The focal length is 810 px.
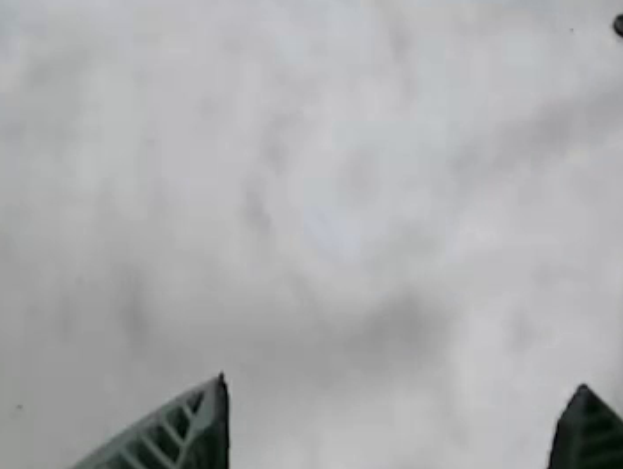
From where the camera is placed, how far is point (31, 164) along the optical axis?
140 millimetres

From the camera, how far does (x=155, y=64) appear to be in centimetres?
13.9

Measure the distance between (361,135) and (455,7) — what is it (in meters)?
0.026

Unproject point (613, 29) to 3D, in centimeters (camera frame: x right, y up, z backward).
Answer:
(4.8, 3.3, -13.4)

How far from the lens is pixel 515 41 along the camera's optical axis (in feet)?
0.444

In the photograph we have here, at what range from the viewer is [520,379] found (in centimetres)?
13.7

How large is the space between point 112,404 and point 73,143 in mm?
46

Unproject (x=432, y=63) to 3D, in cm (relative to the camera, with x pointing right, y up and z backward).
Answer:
(2.0, 2.8, -13.6)

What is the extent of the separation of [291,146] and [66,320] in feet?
0.165

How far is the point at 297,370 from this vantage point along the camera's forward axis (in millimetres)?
138

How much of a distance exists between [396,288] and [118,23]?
0.066m

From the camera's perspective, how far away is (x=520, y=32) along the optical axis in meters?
0.135

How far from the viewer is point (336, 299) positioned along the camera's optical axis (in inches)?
5.42

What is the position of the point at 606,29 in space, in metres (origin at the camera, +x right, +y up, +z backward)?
(0.047, 0.033, -0.135)

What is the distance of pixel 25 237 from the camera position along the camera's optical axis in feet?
0.461

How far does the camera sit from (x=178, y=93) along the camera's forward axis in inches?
5.46

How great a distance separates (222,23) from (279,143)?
23mm
